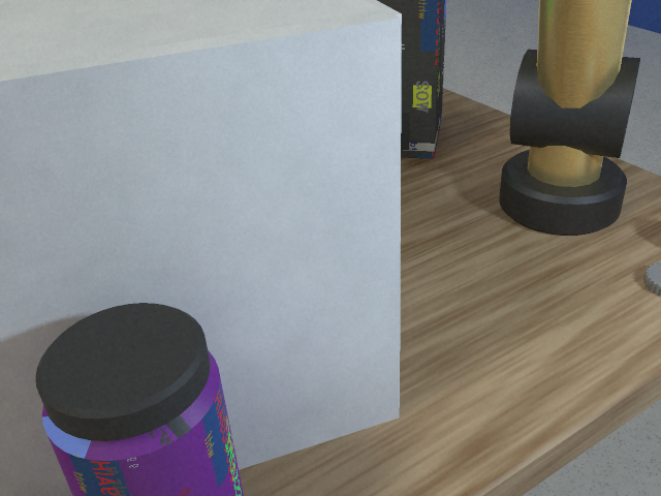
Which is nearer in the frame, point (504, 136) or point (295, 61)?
point (295, 61)

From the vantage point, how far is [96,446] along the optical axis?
0.23 m

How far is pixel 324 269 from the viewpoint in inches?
12.42

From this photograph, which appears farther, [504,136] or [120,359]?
[504,136]

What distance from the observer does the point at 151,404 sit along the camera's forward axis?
22.9cm

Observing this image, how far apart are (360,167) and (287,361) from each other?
107 mm

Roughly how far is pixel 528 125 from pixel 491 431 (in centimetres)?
24.3

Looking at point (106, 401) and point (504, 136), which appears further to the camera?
point (504, 136)

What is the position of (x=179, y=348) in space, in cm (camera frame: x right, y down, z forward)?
(-5.6, 3.7, 24.9)

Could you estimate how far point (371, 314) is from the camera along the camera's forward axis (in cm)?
34.1

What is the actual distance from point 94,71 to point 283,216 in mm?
97

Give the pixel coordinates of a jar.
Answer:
(137, 406)

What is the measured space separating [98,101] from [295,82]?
0.242 ft

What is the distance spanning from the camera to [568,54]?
0.45 metres

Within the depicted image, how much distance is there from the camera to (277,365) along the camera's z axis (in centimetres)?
33.6

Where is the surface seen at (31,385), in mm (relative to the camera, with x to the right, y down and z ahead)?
(-129, 60, 292)

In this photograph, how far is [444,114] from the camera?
0.75m

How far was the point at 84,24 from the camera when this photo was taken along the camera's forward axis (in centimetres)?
28.4
